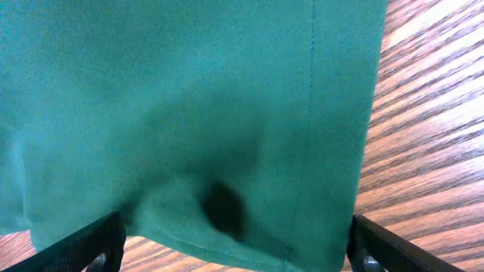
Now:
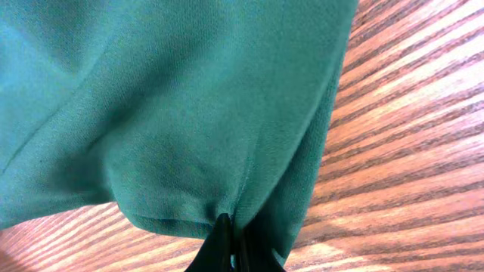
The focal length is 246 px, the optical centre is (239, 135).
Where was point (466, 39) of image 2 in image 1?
[401, 110]
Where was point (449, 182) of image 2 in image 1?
[398, 212]
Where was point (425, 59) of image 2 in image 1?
[375, 121]
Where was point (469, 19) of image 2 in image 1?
[401, 97]
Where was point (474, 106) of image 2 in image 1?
[410, 156]
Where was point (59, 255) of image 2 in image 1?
out of view
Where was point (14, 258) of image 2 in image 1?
out of view
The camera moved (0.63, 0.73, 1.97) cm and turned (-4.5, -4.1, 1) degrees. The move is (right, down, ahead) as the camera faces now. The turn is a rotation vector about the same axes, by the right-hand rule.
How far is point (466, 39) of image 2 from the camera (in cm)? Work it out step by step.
In image 1: (401, 110)
Lens distortion: small
With the camera's turn undone = (401, 110) rotated by (4.5, 4.1, -1) degrees = (429, 85)
Disparity in y = 85 - 39 = 46 px
Pixels from centre = 85 - 135 = -50 px
Depth = (focal length · move down - pixels from centre · move ahead) / disparity = (246 · 0.73 - (-50) · 1.97) / 46 = (179.58 - (-98.5)) / 46 = 278.08 / 46 = 6.0 cm
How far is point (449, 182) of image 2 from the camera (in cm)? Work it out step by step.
In image 1: (398, 212)
Lens distortion: small
With the camera's turn undone = (398, 212) rotated by (4.5, 4.1, -1) degrees = (422, 192)
Disparity in x = 422 - 449 = -27 px
Pixels from centre = 422 - 239 = 183 px
Depth = (focal length · move right - pixels from centre · move ahead) / disparity = (246 · 0.63 - 183 · 1.97) / (-27) = (154.98 - 360.51) / (-27) = -205.53 / (-27) = 7.6 cm
